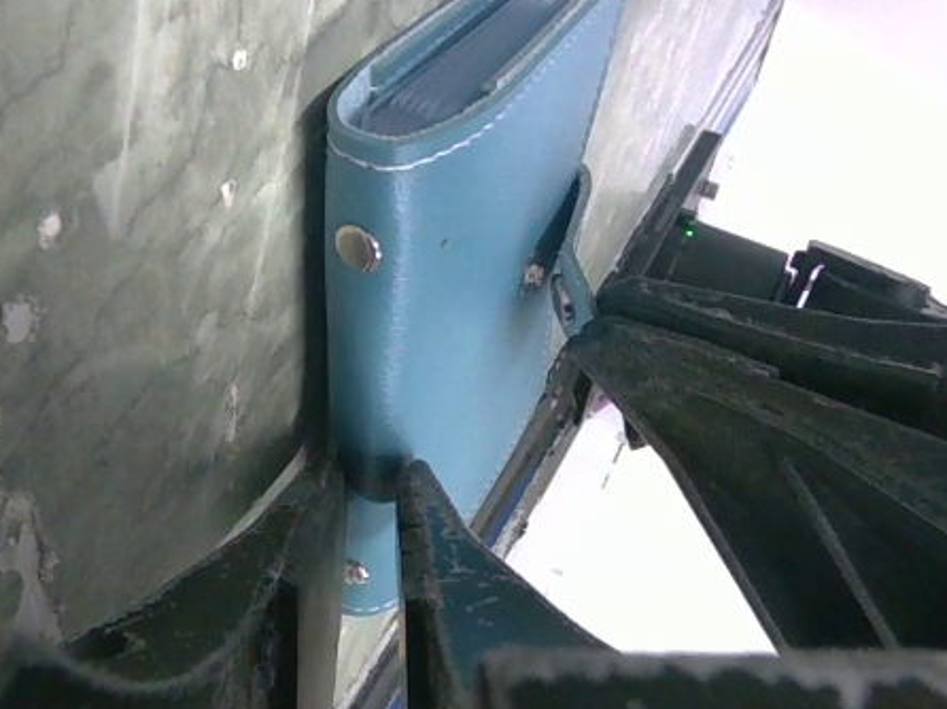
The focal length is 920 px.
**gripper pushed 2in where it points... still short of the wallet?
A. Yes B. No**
B

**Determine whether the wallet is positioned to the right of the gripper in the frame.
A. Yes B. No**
A

